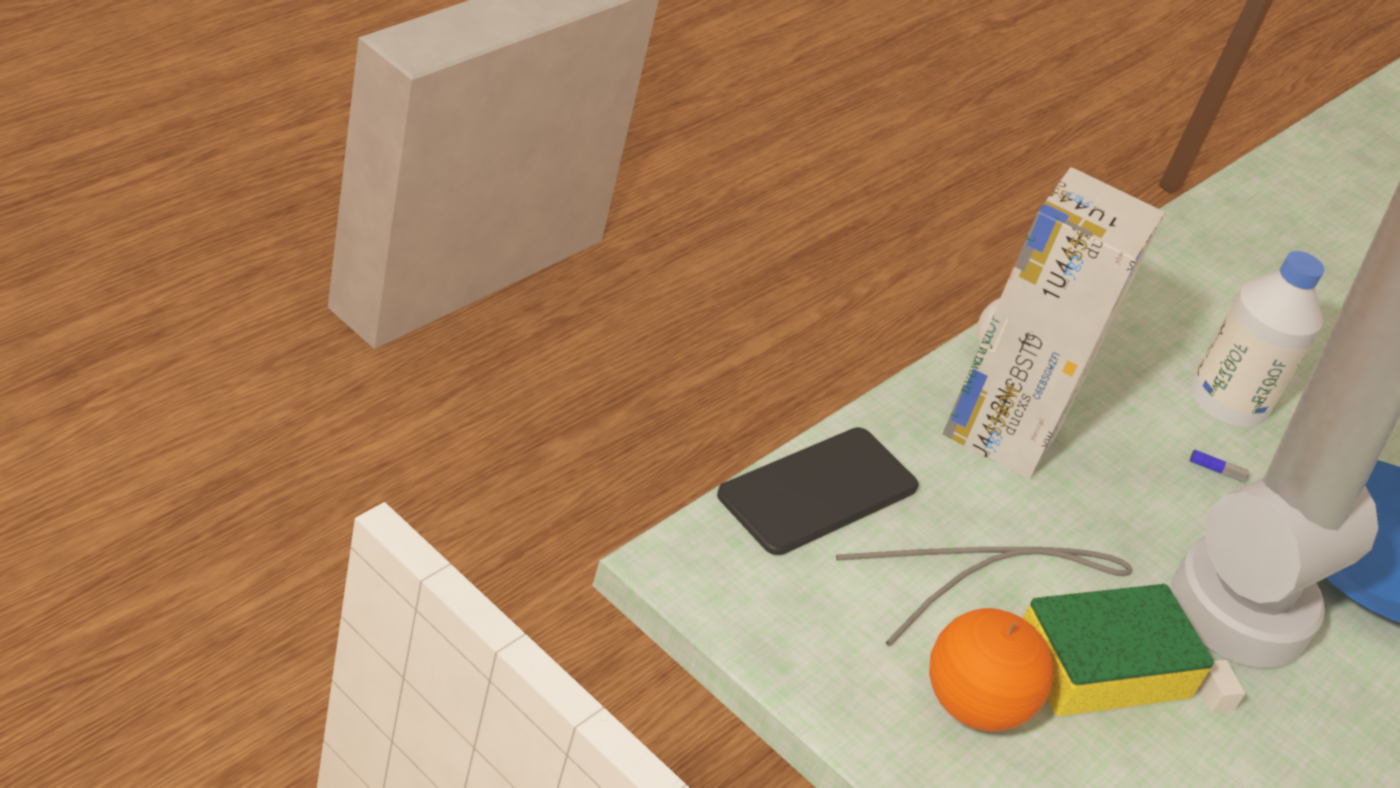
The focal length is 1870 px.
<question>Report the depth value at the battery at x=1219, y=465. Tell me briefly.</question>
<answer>4.7 ft.</answer>
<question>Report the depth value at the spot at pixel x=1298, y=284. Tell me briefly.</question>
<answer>4.6 ft.</answer>
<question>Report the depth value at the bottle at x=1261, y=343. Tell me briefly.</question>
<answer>4.7 ft.</answer>
